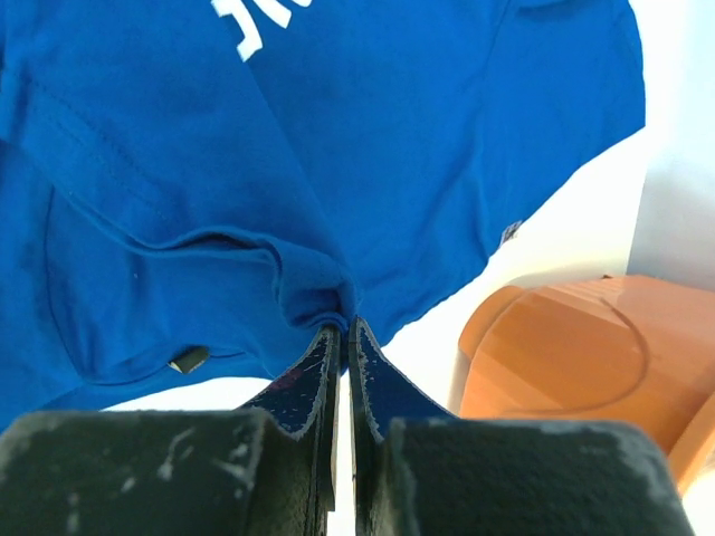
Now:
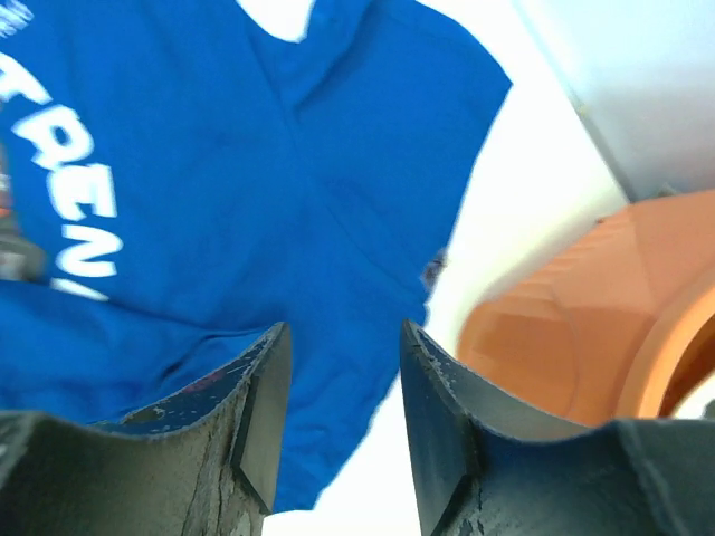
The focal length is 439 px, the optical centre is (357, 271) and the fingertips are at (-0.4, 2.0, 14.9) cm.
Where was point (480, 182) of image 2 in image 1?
[568, 191]
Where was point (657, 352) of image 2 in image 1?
out of view
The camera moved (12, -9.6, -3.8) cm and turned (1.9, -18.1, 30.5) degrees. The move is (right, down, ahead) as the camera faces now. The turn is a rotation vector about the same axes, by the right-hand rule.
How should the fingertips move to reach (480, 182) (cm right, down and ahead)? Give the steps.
In image 1: (568, 191)
Lens distortion: small
Corrected for the turn = (568, 191) rotated by (-1.9, 18.1, -30.5) degrees = (676, 34)
Shift in x = 676 - 480 = 196 px
Pixels from centre = 676 - 357 = 319 px
Depth = (focal length * move right - pixels from centre * move ahead) / shift = (439 * 12 - 319 * (-3.8)) / 196 = (5268 - (-1212.2)) / 196 = 6480.2 / 196 = 33.1 cm
Right of the camera: about 9.4 cm
Down from the camera: about -6.8 cm
Offset = (right, down, depth) - fingertips = (9.4, -6.8, 33.1) - (-0.4, 2.0, 14.9) = (9.8, -8.8, 18.2) cm
Between the fingers? no
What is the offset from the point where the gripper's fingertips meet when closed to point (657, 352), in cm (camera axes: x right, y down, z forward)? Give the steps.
In image 1: out of view, so can't triangulate
Estimated depth: about 17.7 cm
Right of the camera: about 12.3 cm
Down from the camera: about 3.3 cm
Offset = (right, down, depth) - fingertips = (12.3, 3.3, 17.7) - (-0.4, 2.0, 14.9) = (12.7, 1.3, 2.8) cm
Between the fingers? no
